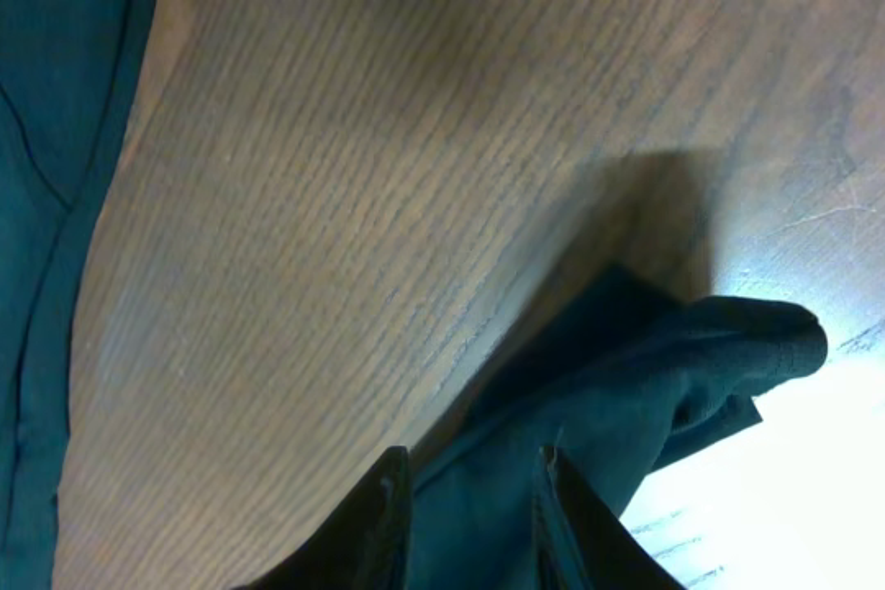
The lateral and vertical move bringing the gripper in line with the dark garment @ <46, 54> is 14.2 cm to the left and 7.0 cm up.
Projected onto the approach axis, the distance from the fingertips to the dark garment @ <46, 54> comes to 11.8 cm.
